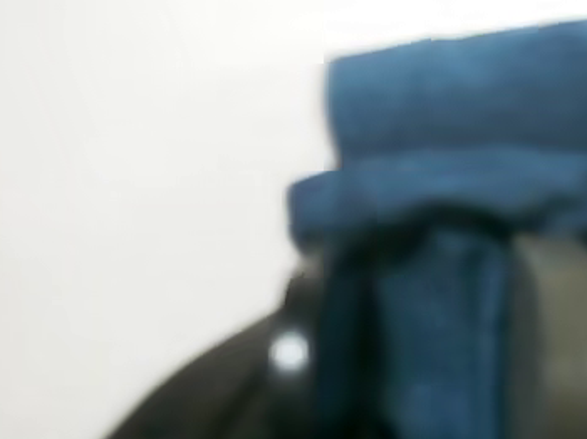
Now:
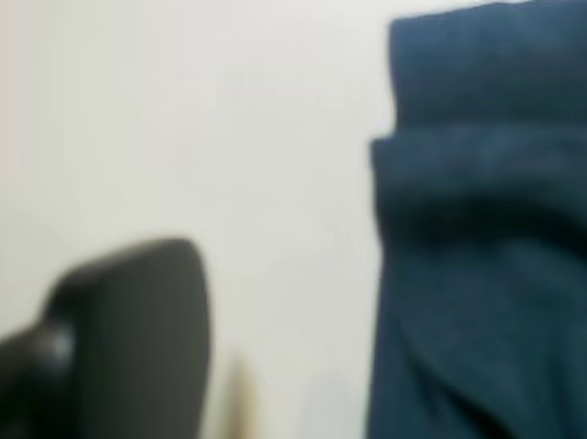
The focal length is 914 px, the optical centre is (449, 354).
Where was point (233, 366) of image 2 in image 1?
out of view
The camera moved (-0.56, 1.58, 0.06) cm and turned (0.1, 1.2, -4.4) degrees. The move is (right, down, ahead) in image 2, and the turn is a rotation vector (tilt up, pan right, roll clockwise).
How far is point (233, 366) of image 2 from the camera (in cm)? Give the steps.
Match in image 1: out of view, so can't triangulate
Depth by eye ≈ 13.7 cm
